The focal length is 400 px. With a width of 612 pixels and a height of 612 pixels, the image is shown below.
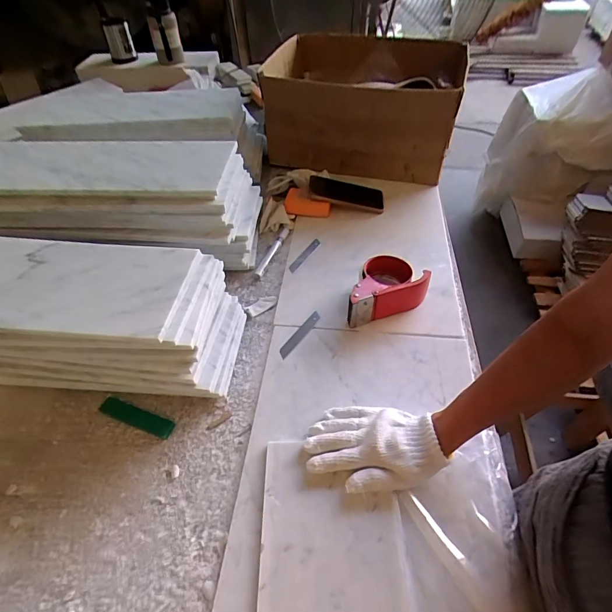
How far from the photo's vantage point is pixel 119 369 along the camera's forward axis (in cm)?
51.1

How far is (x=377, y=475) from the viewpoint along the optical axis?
46.1 cm

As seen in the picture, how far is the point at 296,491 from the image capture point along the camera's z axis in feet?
1.555

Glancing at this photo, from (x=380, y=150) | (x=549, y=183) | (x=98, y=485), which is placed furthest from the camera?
(x=549, y=183)

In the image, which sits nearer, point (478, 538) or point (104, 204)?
point (478, 538)

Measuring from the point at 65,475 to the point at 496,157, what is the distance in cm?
182.8

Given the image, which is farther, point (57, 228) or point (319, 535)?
point (57, 228)

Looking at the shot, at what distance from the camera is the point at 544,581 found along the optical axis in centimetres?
37.3

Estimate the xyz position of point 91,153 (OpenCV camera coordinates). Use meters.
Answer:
(-0.361, -0.258, 0.672)

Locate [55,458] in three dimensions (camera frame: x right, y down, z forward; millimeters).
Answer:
(-338, 206, 538)

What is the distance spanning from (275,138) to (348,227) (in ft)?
0.954

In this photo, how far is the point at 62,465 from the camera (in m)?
0.531

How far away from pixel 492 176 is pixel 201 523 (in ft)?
5.664

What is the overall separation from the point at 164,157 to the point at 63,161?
161mm

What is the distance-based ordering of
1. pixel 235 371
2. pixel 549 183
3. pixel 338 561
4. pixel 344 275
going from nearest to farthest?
pixel 338 561, pixel 235 371, pixel 344 275, pixel 549 183

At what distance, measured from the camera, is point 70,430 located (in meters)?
0.561

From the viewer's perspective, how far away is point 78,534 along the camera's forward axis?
0.474m

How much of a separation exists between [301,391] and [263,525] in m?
0.175

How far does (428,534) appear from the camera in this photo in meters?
0.444

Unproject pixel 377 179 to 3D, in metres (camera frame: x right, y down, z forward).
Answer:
(0.158, -0.279, 0.882)

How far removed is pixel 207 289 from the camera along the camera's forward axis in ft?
1.768

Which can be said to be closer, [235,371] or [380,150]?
[235,371]

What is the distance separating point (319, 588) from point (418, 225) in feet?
2.052
